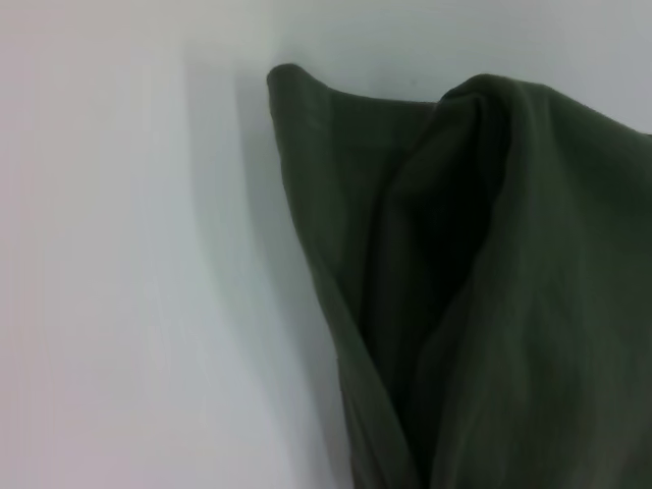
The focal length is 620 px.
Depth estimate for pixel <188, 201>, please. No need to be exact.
0.19 m
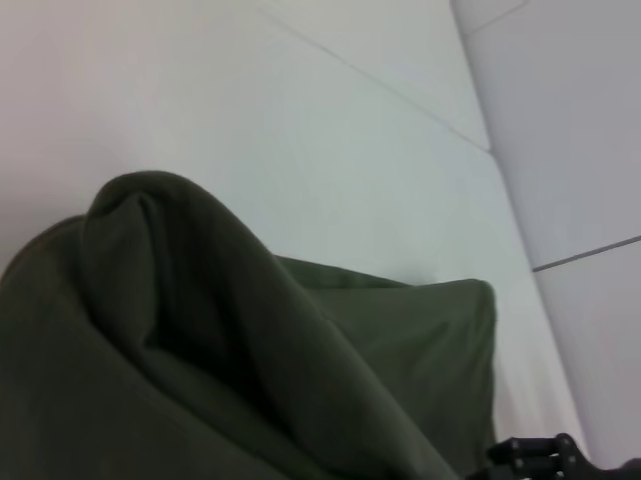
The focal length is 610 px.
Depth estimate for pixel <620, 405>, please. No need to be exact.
0.79 m
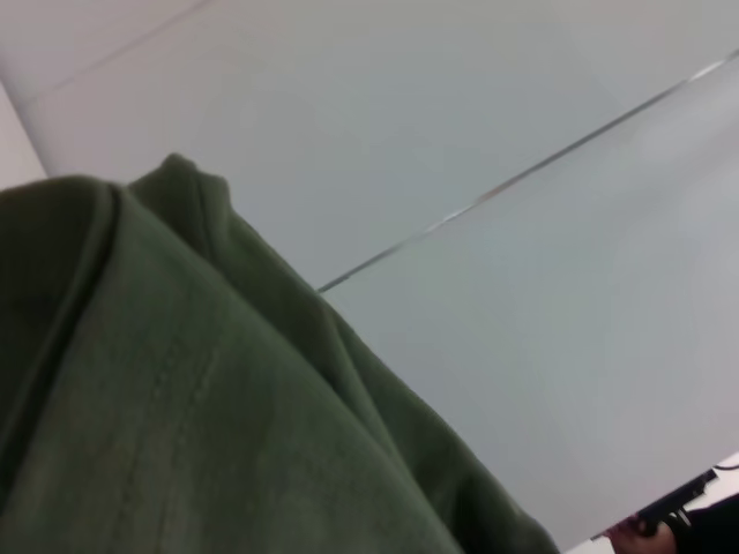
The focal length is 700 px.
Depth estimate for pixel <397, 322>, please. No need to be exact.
0.77 m
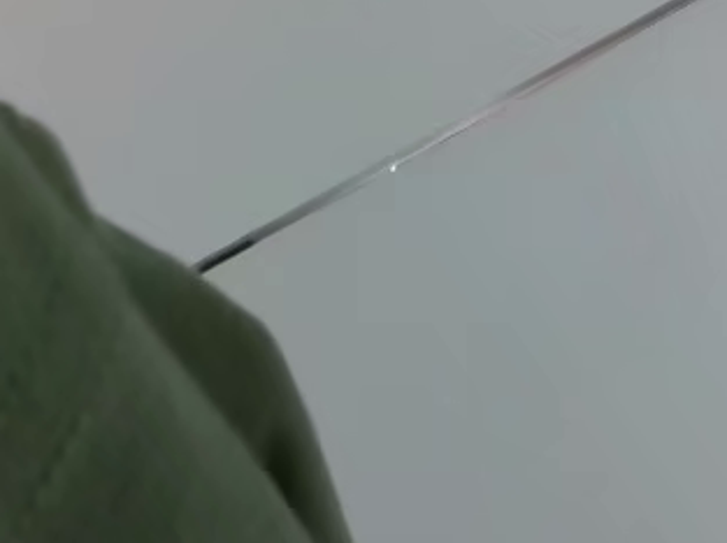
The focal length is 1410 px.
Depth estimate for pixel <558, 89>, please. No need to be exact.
0.67 m
